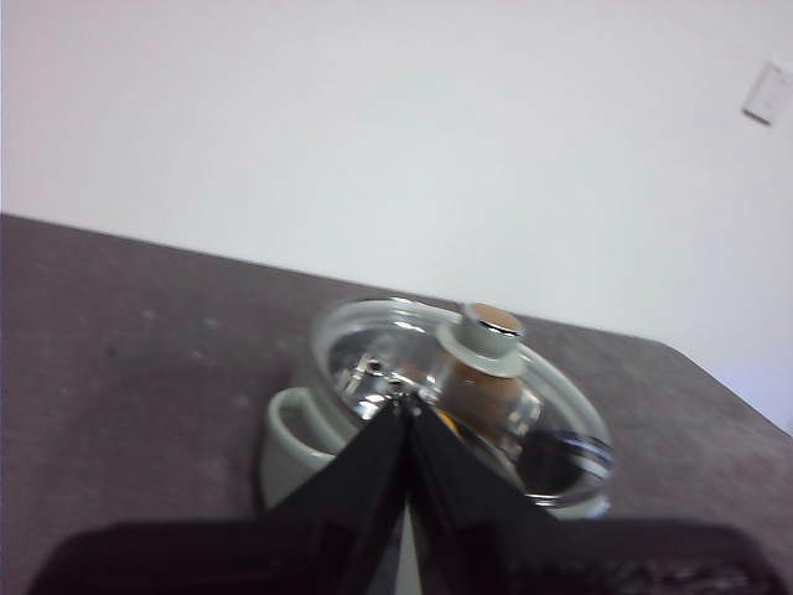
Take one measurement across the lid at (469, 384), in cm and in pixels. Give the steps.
True span ≈ 24.4 cm
Endpoints: (317, 319), (609, 445)
Span in the image = sqrt((609 - 317)^2 + (445 - 319)^2) = 318 px
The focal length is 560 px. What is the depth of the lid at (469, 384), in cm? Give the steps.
Distance from the camera = focal length * true span / span in the image = 560 * 24.4 / 318 = 43.0 cm
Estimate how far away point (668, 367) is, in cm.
105.9
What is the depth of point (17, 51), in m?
0.62
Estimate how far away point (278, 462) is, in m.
0.38
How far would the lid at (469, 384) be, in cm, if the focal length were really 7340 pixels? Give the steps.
Distance from the camera = focal length * true span / span in the image = 7340 * 24.4 / 318 = 563.2 cm
